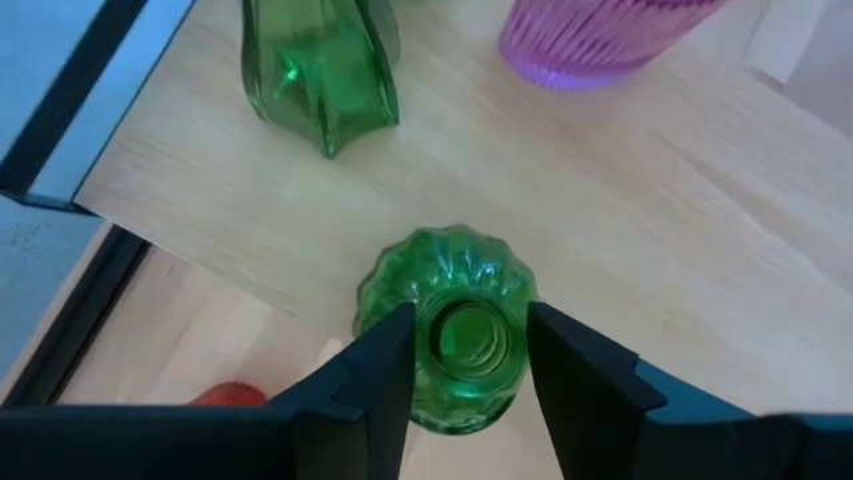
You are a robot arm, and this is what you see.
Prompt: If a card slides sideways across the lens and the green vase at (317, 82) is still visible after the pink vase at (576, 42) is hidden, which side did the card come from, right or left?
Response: right

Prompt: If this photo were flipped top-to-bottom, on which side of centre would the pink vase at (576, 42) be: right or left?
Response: right

